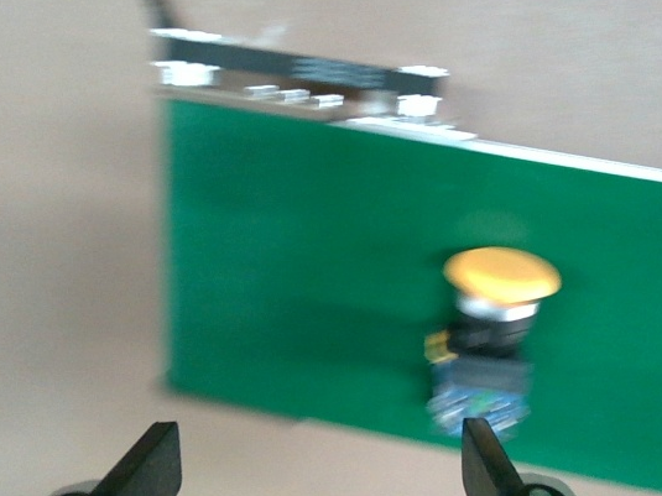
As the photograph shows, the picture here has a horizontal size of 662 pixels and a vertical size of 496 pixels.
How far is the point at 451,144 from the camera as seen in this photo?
0.193m

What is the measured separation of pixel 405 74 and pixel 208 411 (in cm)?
27.0

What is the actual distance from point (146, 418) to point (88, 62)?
0.250 m

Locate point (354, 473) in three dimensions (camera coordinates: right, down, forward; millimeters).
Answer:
(17, 164, 347)

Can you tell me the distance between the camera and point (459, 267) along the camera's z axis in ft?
0.663

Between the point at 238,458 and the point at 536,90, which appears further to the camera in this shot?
the point at 238,458

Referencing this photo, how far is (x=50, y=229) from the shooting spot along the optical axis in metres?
0.326

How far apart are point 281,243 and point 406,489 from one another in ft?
0.751

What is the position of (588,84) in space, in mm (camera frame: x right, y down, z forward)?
(131, -83, 237)

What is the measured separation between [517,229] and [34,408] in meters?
0.386

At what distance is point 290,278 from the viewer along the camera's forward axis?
0.225 meters

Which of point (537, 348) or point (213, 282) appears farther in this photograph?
point (213, 282)

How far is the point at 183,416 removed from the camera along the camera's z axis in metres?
0.358

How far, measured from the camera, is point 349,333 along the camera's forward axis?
0.744 ft

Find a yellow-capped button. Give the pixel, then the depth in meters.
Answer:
[489, 337], 0.207 meters

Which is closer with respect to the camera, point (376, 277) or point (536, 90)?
point (376, 277)

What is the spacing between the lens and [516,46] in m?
0.238

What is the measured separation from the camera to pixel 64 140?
0.993 feet
